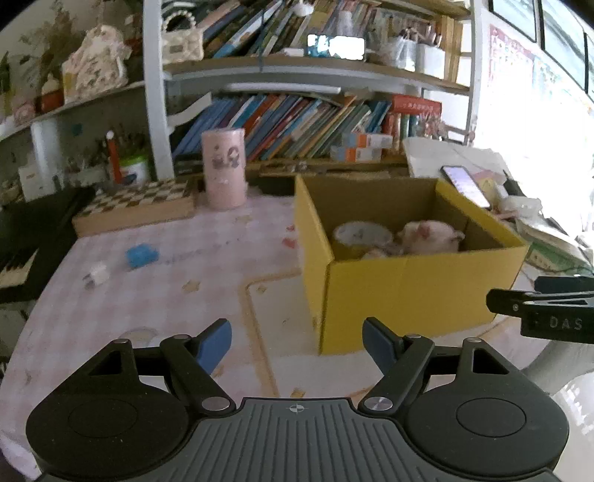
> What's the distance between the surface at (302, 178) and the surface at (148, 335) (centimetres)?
28 cm
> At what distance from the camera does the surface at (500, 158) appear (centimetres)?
62 cm
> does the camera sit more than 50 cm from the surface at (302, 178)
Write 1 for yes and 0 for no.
0
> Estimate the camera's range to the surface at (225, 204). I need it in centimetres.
54 cm
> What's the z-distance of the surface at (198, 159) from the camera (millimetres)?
652 mm
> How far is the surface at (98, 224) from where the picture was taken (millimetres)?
466 mm
